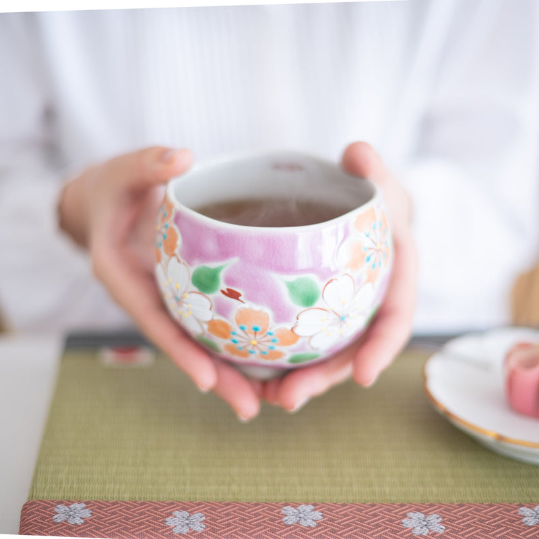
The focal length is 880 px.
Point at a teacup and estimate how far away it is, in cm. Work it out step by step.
Location: (273, 263)
Edge pixels: (155, 257), (390, 267)
Span in the image = sqrt((390 - 155)**2 + (267 - 257)**2) = 235 px
Real span ~ 9.4 cm
Depth = focal length * real span / span in the image = 880 * 9.4 / 235 = 35.2 cm
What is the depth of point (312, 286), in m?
0.343
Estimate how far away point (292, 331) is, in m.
0.352
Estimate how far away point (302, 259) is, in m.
0.339
